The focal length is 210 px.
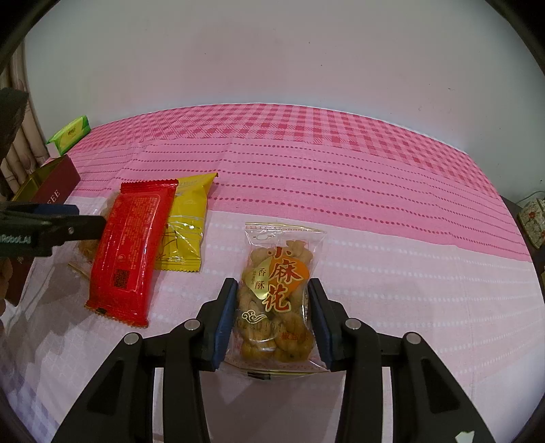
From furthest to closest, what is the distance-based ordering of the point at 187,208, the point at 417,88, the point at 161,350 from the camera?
1. the point at 417,88
2. the point at 187,208
3. the point at 161,350

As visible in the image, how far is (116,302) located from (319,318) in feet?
0.411

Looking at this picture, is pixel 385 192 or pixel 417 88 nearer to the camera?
pixel 385 192

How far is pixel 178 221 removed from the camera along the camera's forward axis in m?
0.143

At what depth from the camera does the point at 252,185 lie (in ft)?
0.627

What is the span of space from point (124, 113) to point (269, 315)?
1.988 feet

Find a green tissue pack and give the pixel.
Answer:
[70, 135]

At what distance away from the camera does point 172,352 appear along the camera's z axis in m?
0.058

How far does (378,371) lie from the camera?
0.049 meters

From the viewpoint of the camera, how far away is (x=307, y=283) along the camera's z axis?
0.342 feet

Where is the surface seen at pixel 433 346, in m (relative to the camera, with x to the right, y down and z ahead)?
(0.111, 0.078, 0.094)

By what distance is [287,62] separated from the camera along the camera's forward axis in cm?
29.0

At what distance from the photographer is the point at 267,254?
4.71 inches

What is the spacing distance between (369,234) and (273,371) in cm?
12.3

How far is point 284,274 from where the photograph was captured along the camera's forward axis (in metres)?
0.107

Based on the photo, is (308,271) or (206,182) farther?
(206,182)

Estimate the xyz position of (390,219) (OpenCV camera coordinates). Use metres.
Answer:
(0.107, -0.011, 0.165)

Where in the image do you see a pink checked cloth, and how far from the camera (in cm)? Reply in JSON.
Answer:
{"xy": [341, 164], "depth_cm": 21.7}

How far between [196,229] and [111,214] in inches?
3.00
